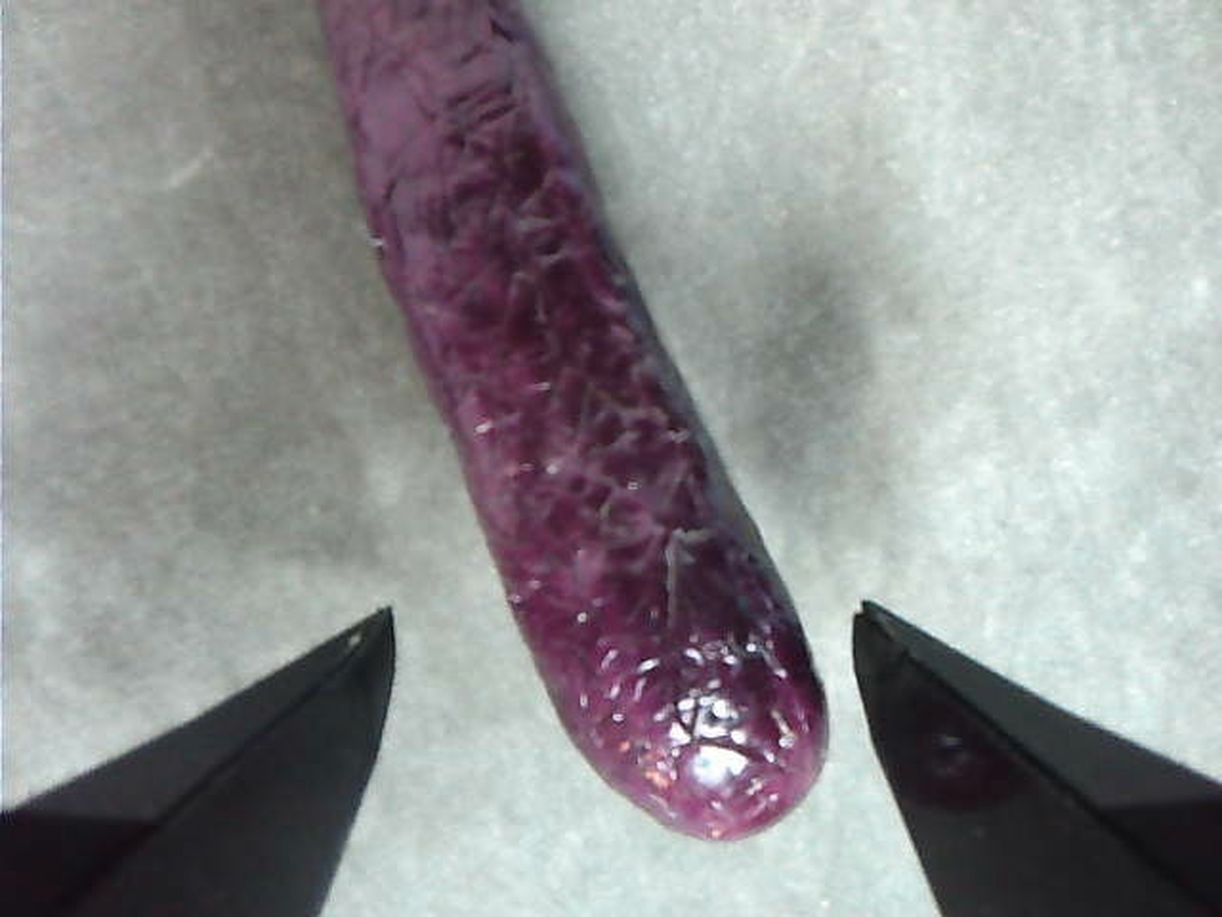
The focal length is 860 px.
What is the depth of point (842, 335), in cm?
15.9
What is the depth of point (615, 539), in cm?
12.3
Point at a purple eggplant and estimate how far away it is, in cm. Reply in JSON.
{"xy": [652, 606], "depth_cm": 12.3}
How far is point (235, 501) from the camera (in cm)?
14.9
